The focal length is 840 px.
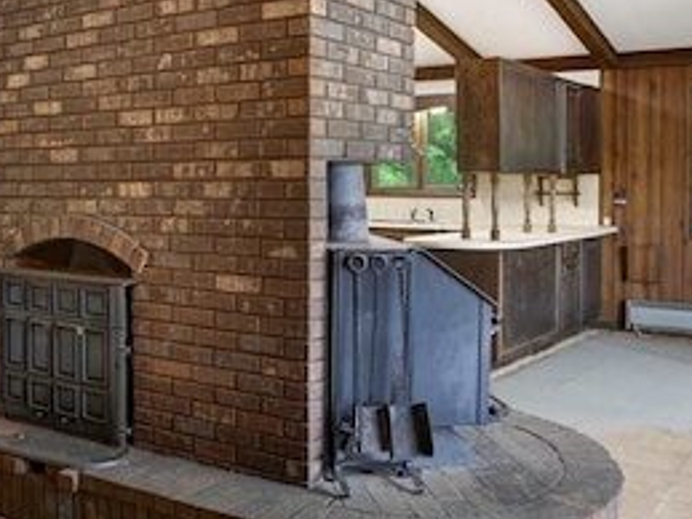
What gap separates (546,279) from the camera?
22.8 ft

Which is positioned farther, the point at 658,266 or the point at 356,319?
the point at 658,266

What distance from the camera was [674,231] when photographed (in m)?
7.70

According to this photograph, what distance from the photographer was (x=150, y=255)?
335 cm

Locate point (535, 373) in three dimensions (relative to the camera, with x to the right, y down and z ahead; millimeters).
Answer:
(1365, 805, 6232)

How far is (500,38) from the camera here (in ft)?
25.7

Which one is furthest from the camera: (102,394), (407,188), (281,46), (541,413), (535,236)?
(407,188)

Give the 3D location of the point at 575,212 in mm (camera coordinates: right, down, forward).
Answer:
(2205, -474, 8189)

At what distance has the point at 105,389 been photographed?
3493mm

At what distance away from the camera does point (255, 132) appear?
3007mm

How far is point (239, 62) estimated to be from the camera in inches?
119

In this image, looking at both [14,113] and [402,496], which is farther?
[14,113]

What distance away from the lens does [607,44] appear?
7450mm

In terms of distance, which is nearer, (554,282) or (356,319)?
(356,319)

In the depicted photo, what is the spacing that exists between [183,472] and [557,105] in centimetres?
504

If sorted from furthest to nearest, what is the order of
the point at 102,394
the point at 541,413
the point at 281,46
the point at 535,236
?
the point at 535,236
the point at 541,413
the point at 102,394
the point at 281,46

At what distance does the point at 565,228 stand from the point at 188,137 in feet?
17.6

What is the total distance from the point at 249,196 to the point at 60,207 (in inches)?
43.2

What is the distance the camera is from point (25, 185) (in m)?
3.78

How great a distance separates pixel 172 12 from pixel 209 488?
1.80m

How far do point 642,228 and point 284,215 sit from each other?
571 centimetres

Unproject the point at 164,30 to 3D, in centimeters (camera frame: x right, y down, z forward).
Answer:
(-72, -91, 322)

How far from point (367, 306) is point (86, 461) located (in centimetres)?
126
